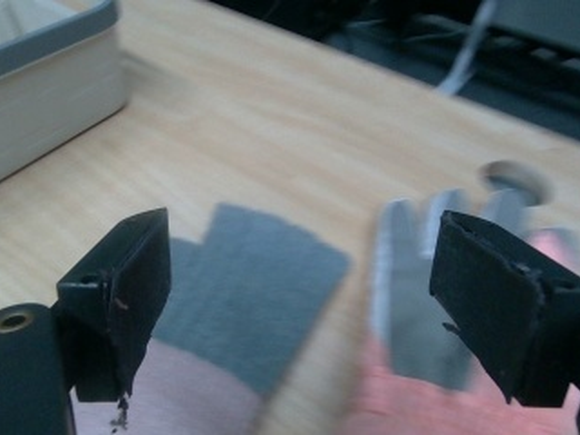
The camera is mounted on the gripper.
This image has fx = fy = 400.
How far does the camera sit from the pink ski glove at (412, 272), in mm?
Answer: 215 millimetres
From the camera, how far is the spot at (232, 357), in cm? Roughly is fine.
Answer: 19 centimetres
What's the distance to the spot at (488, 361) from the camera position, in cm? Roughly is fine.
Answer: 8 centimetres
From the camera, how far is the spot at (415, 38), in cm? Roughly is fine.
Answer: 175 centimetres
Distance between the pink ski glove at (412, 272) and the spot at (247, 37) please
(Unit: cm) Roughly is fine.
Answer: 33 centimetres
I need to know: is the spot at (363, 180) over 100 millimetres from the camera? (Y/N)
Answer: Y
